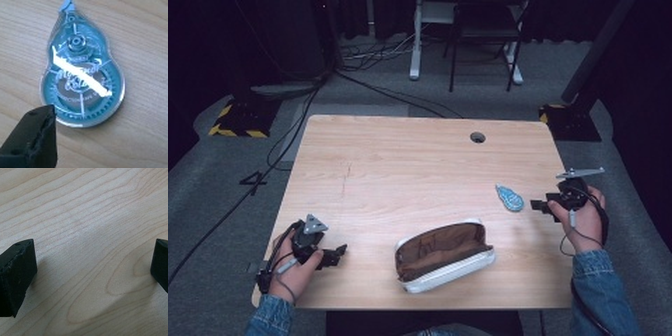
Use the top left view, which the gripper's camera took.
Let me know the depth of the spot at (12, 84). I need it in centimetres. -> Around 19.0 cm
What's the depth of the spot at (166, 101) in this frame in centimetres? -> Around 17.0 cm
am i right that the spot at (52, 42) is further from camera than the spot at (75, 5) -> No
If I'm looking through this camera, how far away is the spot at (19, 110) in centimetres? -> Around 18.1 cm
